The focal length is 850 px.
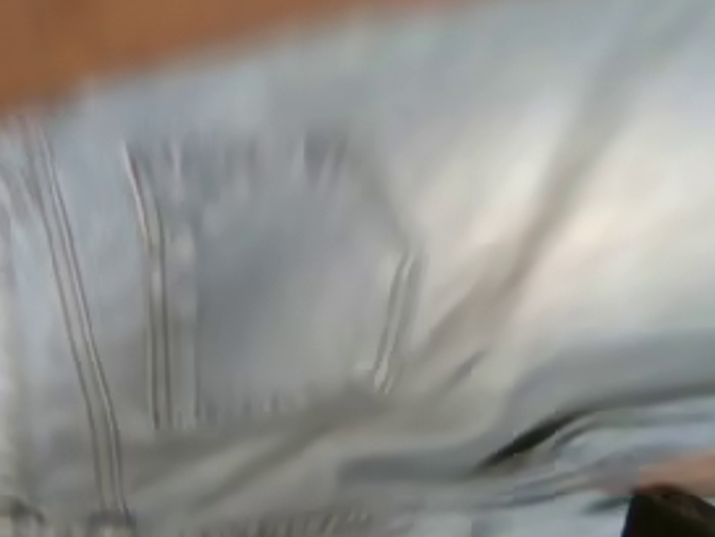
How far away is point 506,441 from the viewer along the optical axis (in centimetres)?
39.1

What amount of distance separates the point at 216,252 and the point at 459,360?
0.12 metres

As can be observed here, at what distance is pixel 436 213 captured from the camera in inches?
15.71

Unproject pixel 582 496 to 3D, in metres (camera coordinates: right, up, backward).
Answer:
(0.094, -0.097, -0.389)

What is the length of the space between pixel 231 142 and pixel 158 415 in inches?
5.21

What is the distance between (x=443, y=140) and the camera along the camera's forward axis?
40.2 centimetres

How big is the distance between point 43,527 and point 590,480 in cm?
24.5

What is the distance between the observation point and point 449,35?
1.332 feet

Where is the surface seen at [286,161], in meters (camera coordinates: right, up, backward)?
(-0.034, 0.051, -0.400)

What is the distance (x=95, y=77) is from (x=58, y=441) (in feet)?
0.58

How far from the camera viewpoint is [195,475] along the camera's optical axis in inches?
15.24

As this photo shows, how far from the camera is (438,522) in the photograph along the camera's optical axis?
0.39m

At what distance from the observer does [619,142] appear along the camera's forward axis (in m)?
0.40

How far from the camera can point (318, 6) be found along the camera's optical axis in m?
0.41

